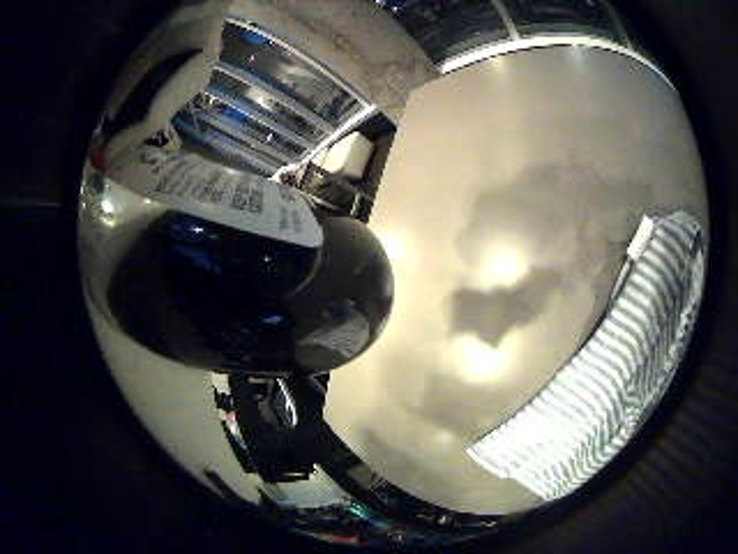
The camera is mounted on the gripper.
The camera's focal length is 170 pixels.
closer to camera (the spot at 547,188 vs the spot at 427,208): The spot at 547,188.
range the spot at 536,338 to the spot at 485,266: 10.2cm.
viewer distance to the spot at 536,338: 12.7cm.
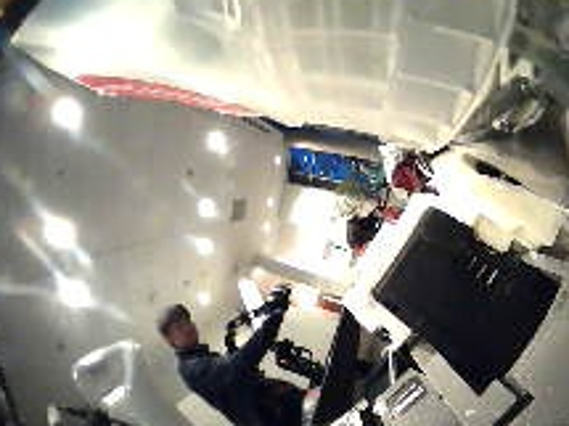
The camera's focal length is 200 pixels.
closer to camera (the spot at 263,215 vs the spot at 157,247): The spot at 157,247.
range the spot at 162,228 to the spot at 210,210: 116.9cm.
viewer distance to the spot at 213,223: 459.5cm.
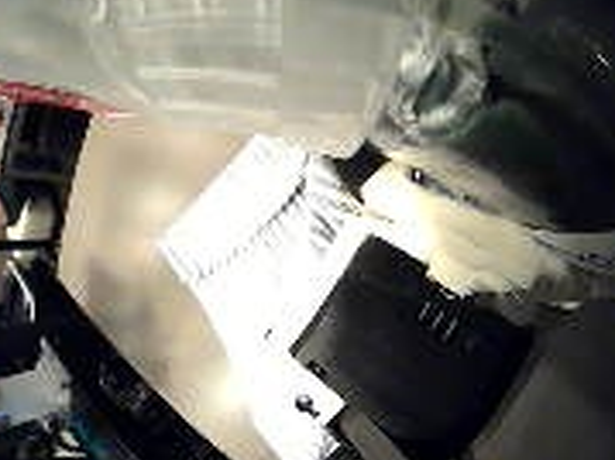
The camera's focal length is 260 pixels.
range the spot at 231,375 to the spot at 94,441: 33.6cm.
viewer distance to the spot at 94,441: 25.6cm.
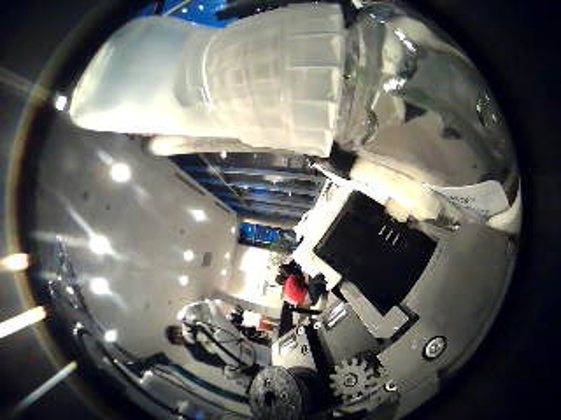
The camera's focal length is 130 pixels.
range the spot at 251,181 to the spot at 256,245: 404.2cm.
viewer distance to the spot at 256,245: 686.2cm.
